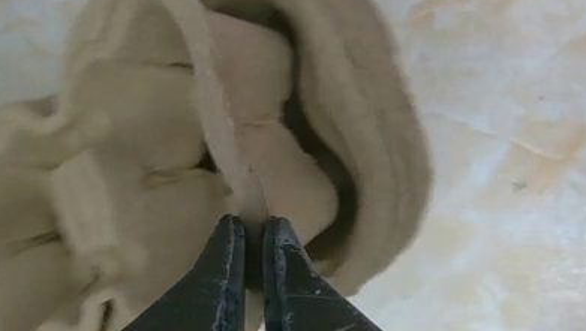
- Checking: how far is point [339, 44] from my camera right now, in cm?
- 16.4 cm.
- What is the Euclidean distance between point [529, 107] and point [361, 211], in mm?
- 188 mm.
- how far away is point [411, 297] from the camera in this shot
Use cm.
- 32.8 cm.
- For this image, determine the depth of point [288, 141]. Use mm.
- 159 mm.
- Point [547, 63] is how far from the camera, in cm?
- 32.3 cm.
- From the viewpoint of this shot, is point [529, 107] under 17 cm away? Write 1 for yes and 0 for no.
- 0
